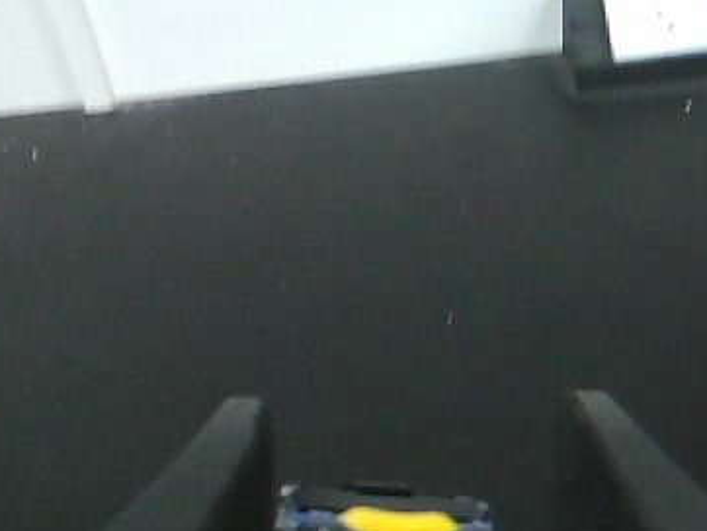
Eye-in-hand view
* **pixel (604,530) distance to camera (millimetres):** 96
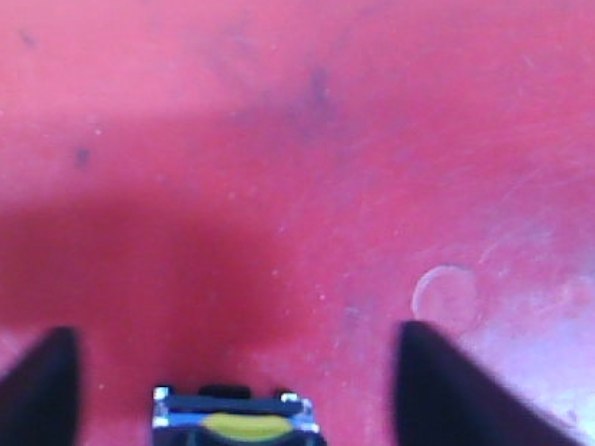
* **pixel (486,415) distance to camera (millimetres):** 100
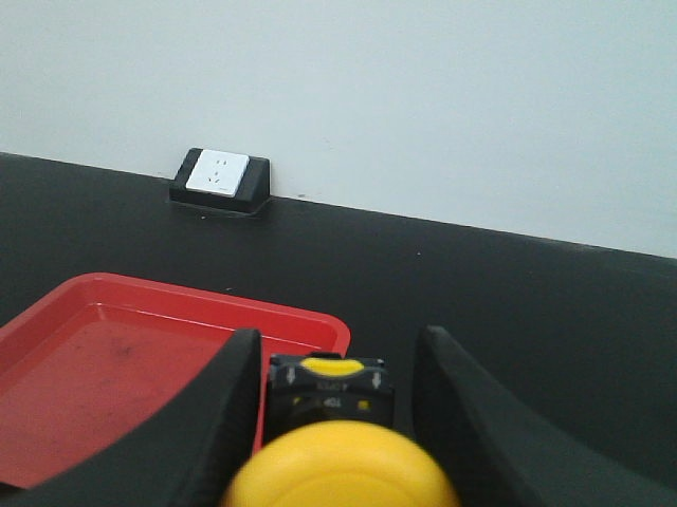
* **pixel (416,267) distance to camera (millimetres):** 743
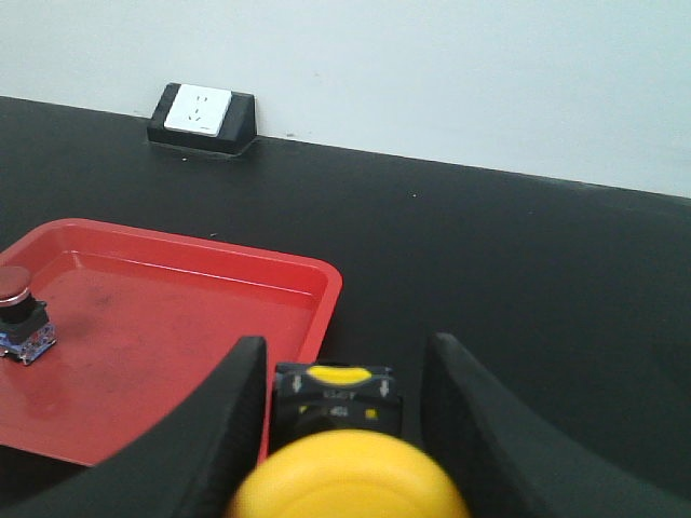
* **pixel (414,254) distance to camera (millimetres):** 633
